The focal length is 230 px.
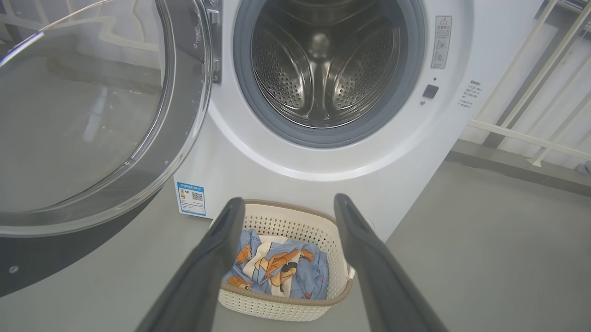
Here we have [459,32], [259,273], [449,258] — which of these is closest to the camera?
[459,32]

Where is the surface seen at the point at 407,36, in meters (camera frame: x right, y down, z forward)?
(0.181, -0.202, 0.363)

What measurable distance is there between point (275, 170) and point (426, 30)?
14.63 inches

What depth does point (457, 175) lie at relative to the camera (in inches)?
45.97

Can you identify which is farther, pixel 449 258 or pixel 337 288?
pixel 449 258

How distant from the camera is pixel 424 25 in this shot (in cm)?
35.1

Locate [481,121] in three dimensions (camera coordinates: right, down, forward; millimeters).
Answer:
(1068, -228, 1275)

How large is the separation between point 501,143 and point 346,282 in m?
1.586

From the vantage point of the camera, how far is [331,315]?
1.601 ft

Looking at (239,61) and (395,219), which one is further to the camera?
(395,219)

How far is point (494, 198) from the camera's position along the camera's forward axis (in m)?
1.046

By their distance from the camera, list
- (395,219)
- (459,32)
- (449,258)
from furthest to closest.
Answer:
(449,258)
(395,219)
(459,32)

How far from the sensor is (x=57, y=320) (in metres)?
0.373

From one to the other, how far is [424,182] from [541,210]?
3.539 ft

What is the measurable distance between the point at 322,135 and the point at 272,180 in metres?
0.153

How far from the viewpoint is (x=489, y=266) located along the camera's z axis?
0.691 m

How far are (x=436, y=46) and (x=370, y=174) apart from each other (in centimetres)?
26.2

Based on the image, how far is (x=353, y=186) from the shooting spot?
51.6 centimetres

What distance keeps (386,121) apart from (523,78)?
128.1cm

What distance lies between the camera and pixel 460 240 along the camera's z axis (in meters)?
0.762

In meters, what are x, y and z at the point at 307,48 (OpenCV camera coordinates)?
(0.035, -0.302, 0.604)

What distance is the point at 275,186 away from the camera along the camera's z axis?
1.733 ft
